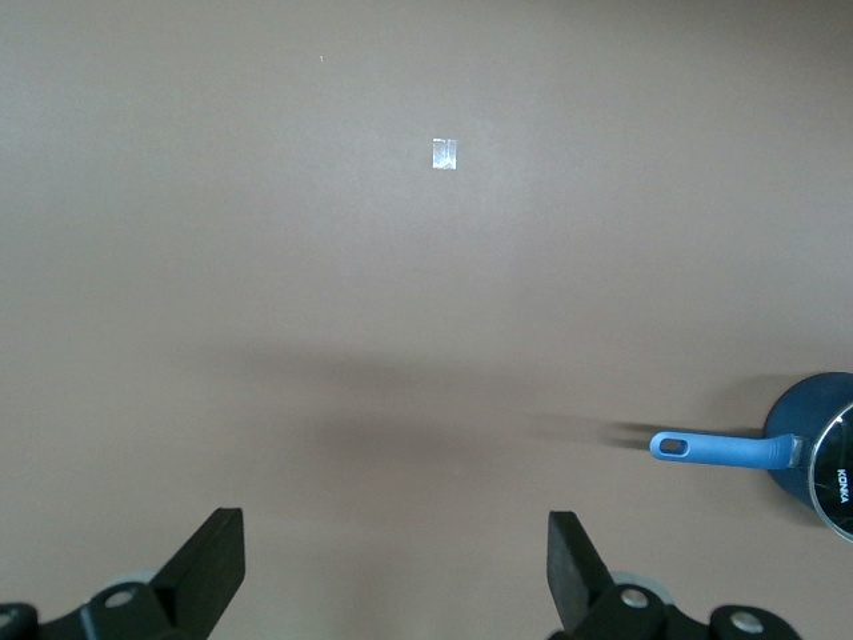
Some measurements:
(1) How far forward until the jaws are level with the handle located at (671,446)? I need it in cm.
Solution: 33.8 centimeters
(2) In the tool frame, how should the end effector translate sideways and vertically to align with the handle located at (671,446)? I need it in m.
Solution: right by 0.247 meters, down by 0.086 meters
